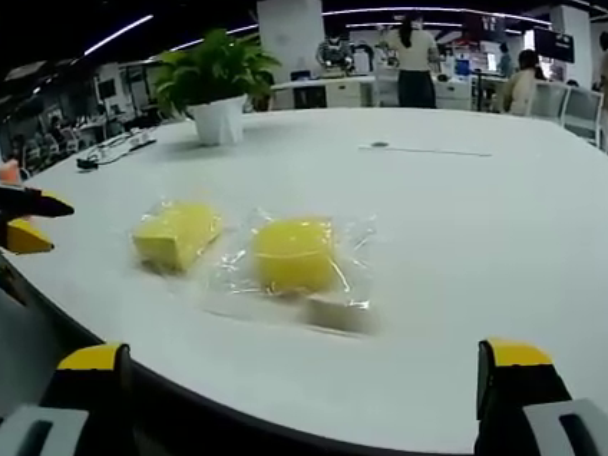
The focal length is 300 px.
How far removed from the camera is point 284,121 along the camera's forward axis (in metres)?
1.005

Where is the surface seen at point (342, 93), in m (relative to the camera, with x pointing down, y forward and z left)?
(-1.485, 3.100, -0.423)

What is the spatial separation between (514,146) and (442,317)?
0.589m

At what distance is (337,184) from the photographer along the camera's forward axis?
0.472m

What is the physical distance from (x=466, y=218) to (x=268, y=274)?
0.251 meters

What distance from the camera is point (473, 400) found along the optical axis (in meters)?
0.151

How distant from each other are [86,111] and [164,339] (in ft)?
22.522

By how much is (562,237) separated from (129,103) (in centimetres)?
670.2

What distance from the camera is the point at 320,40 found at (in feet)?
16.299

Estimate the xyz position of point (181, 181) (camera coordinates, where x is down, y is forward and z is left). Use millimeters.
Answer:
(-94, 582, 253)

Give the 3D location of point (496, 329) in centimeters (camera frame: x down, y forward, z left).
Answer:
(8.3, 19.5, -15.3)

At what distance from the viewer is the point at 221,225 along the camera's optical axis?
15.51 inches

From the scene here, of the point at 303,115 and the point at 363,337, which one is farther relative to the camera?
the point at 303,115

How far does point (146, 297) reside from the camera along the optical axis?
0.912 feet

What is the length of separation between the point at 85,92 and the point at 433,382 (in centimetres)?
710.7

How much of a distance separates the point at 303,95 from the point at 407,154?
10.929 ft

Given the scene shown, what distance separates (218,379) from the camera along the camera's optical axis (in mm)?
194

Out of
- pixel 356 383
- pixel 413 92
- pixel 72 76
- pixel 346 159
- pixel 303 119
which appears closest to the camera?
pixel 356 383

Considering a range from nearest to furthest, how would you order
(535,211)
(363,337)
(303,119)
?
(363,337) < (535,211) < (303,119)

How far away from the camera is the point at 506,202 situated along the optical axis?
0.360 meters

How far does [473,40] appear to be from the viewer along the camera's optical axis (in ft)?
7.818

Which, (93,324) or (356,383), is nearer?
(356,383)

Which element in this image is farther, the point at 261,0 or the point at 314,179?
the point at 261,0
